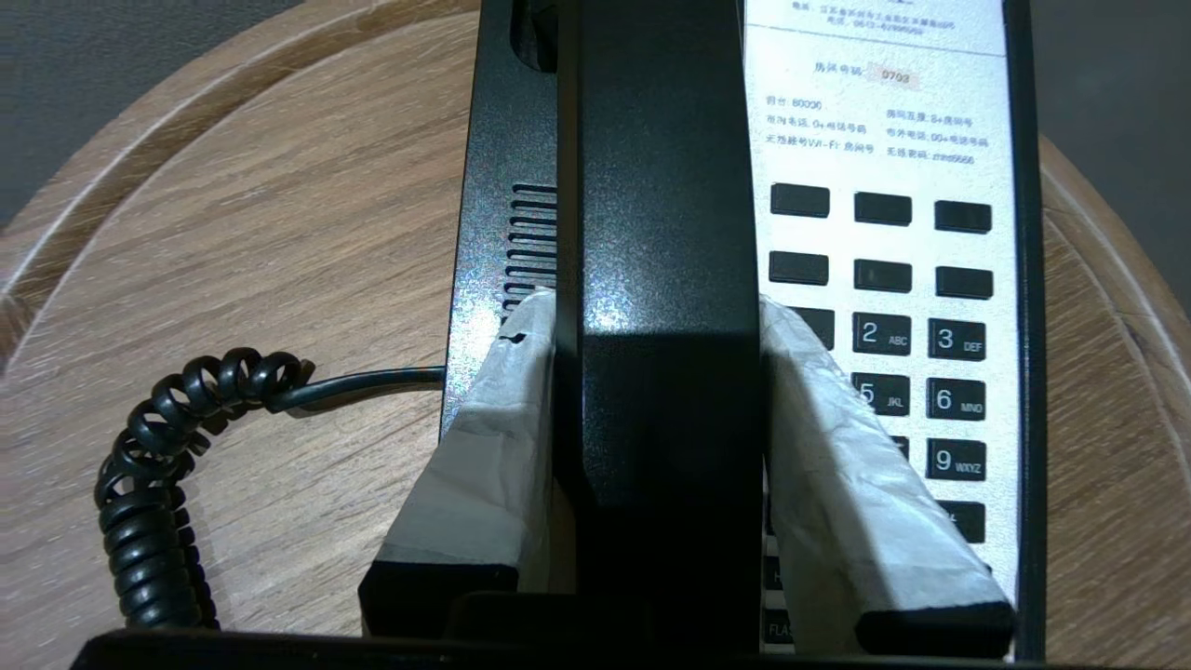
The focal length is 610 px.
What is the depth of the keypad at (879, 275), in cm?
17.1
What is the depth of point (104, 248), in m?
0.190
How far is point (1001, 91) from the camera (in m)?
0.166
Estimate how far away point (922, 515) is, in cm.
6.6
